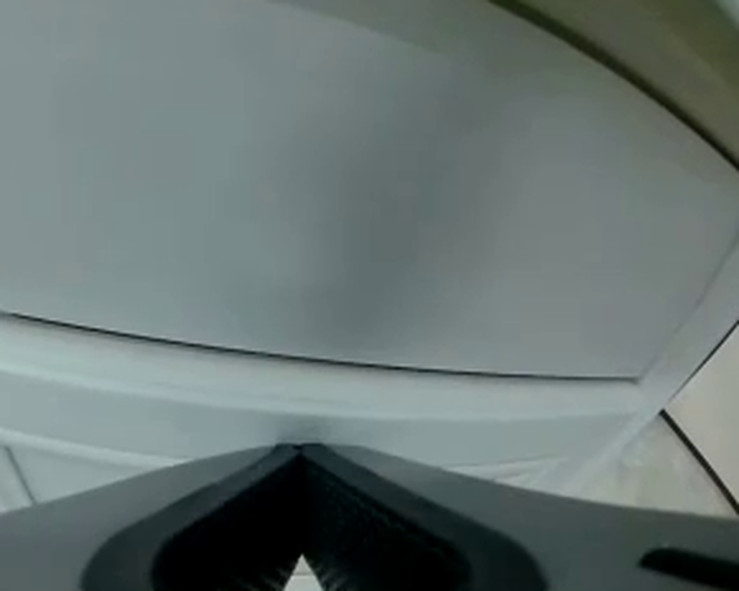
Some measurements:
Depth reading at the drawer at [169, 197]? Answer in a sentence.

Looking through the camera, the drawer at [169, 197] is about 79 mm away.

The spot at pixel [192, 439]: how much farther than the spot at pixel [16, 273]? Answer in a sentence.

The spot at pixel [192, 439] sits deeper in the scene than the spot at pixel [16, 273], by 29 mm.

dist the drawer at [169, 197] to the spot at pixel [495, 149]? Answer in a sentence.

The straight-line distance between the drawer at [169, 197] and the spot at pixel [495, 149] is 86 mm.

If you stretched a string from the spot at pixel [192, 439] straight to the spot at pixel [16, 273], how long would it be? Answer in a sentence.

Going straight from the spot at pixel [192, 439] to the spot at pixel [16, 273] covers 73 mm.

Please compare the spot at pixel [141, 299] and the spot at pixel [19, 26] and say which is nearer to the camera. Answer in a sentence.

Of the spot at pixel [141, 299] and the spot at pixel [19, 26], the camera is closer to the spot at pixel [19, 26].

